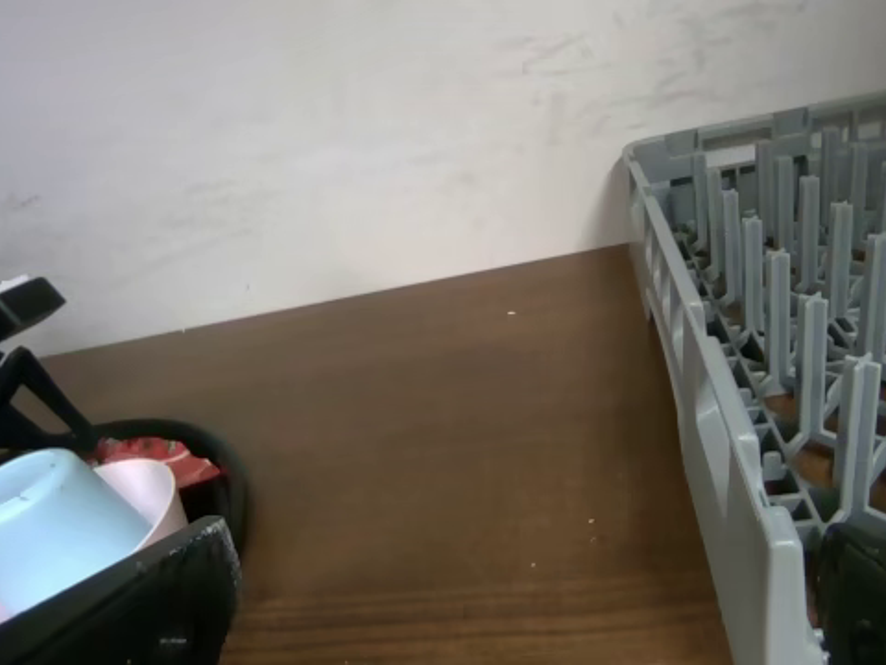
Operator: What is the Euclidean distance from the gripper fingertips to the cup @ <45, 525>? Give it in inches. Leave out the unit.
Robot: 11.7
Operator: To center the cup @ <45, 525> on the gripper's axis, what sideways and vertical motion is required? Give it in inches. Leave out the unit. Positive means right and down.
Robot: (-8.9, 5.1)
